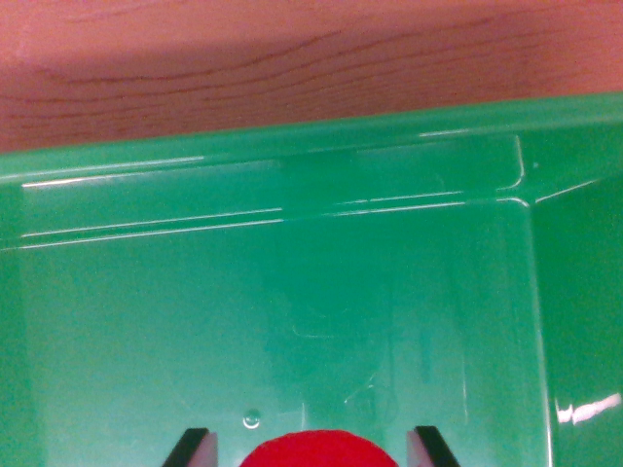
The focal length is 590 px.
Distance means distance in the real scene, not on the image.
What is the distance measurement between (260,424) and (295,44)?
167mm

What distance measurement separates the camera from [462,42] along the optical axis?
25.0cm

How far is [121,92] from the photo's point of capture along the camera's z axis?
25.4 cm

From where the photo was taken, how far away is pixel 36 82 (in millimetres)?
254

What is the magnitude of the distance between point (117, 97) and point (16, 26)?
0.05 meters

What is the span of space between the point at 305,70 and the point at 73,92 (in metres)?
0.10

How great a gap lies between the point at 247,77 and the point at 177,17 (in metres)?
0.04

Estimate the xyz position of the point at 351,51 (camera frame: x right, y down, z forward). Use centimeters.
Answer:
(1.5, -7.9, 25.1)

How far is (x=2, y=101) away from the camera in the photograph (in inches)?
10.02

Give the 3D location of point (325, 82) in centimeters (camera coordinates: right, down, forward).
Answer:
(0.4, -6.7, 25.3)

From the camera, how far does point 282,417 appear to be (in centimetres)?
26.9

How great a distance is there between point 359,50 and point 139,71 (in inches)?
3.67

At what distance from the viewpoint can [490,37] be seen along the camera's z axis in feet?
0.82

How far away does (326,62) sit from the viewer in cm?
25.1

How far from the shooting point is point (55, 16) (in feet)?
0.82

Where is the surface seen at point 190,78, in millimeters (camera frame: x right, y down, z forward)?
(-53, -68, 253)

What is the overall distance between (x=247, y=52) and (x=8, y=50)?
10.1 cm

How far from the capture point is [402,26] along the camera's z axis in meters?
0.25
